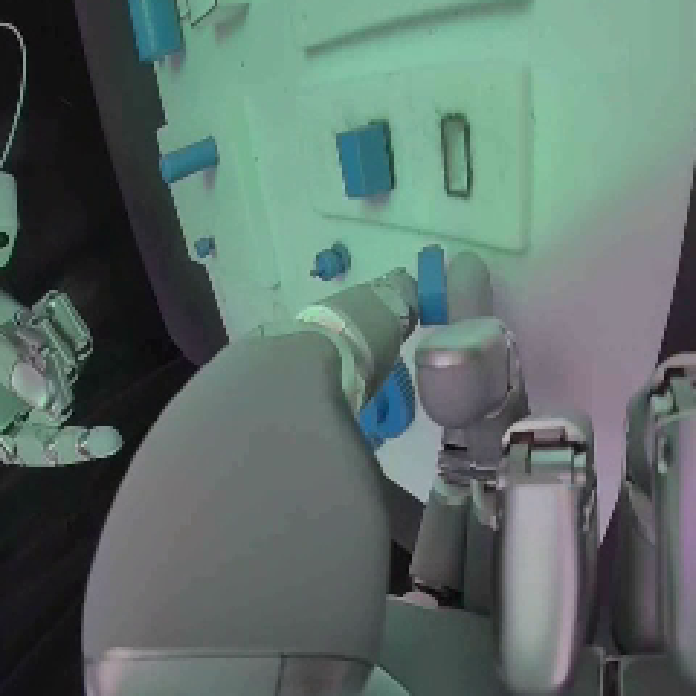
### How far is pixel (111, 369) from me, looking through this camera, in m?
1.034 m

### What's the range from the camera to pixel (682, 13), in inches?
2.6 in

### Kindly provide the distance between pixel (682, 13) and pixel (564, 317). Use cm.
9.2 cm

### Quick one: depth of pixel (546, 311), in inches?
5.4 in

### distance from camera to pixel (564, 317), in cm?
13.1 cm

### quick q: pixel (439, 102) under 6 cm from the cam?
no

